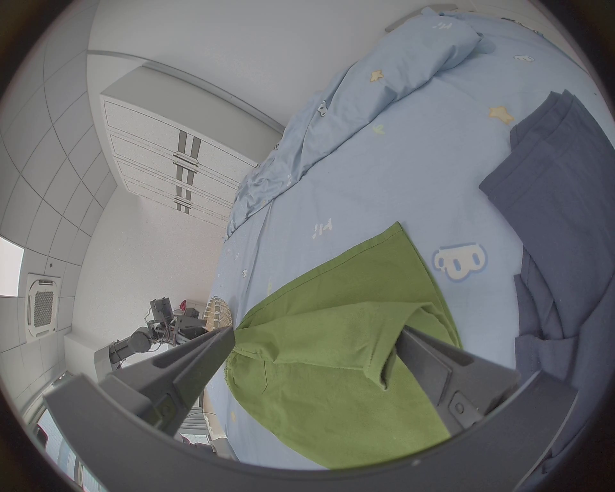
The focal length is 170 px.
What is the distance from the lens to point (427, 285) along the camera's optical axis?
0.458ft

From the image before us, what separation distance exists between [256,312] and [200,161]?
4.577 feet

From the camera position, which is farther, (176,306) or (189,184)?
(176,306)

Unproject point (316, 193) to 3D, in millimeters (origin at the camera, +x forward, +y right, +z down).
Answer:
(376, 24, -125)

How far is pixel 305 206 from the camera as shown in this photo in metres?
0.396

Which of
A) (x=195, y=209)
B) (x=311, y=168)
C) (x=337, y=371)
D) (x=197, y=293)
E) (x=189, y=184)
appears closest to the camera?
(x=337, y=371)

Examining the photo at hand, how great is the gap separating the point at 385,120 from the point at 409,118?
0.062 metres

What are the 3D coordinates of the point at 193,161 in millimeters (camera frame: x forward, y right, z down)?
(1143, -961, -723)

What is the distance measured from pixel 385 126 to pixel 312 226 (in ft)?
0.836

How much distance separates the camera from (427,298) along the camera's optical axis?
0.135 meters

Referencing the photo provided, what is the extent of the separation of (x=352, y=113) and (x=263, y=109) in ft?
4.323

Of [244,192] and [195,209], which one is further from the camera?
[195,209]

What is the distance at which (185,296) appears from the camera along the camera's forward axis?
2.686 metres

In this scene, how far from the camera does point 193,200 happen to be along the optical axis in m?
1.710

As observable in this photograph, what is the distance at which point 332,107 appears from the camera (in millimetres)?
356

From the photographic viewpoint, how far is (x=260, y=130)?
1.234 metres

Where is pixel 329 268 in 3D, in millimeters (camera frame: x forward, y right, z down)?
(251, 35, 32)

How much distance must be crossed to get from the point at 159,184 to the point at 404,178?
2.288 metres

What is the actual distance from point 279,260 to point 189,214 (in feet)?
7.672

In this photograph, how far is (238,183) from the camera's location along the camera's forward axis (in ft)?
4.570

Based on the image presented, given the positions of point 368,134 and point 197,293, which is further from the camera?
point 197,293

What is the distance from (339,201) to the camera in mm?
301

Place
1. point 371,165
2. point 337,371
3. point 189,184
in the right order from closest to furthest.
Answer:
point 337,371 < point 371,165 < point 189,184
